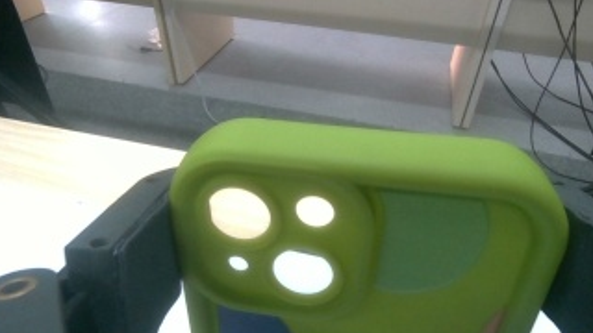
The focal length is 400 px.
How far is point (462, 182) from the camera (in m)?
0.073
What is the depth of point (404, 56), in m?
2.129
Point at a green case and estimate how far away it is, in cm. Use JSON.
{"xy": [371, 239], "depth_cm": 8.0}
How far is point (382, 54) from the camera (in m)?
2.132
